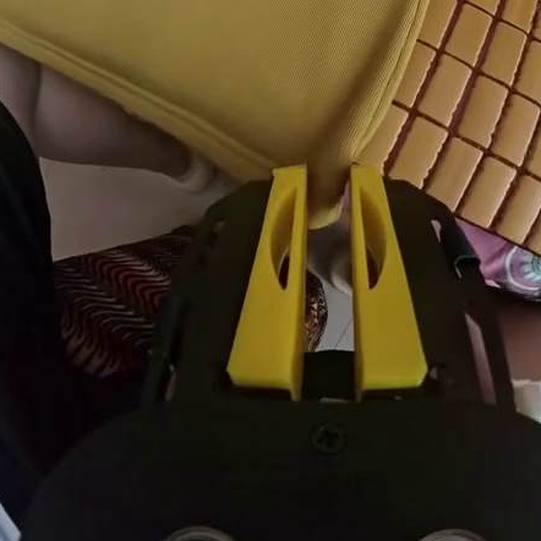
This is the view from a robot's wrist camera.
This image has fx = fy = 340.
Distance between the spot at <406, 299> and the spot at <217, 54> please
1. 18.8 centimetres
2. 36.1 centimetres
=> 1
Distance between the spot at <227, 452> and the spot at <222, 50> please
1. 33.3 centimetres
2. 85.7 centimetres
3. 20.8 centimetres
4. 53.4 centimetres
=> 3
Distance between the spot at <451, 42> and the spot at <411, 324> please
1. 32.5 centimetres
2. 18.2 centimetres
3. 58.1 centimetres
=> 2
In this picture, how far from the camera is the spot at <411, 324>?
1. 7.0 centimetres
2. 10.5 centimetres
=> 1
